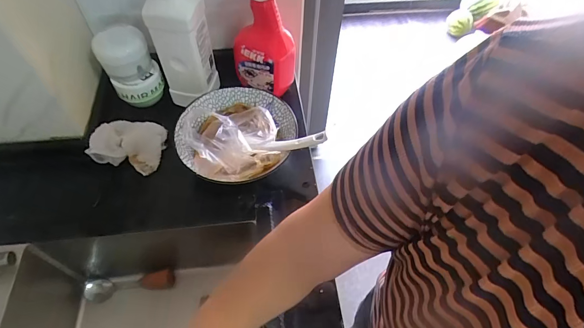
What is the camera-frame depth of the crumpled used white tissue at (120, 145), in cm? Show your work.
Opposite edges: (86, 149), (164, 149)
True span parallel to the image plane ≈ 13.8 cm
Span in pixels = 164 − 86 = 78 px
Focal length ≈ 340 px
Depth = focal length × true span ÷ span in pixels = 340 × 13.8 ÷ 78 = 60.2 cm
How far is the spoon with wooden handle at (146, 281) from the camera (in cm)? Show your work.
Opposite edges: (83, 293), (175, 279)
True span parallel to the image plane ≈ 17.6 cm
Span in pixels = √((175 − 83)² + (293 − 279)²) = 93 px
Depth = focal length × true span ÷ span in pixels = 340 × 17.6 ÷ 93 = 64.3 cm
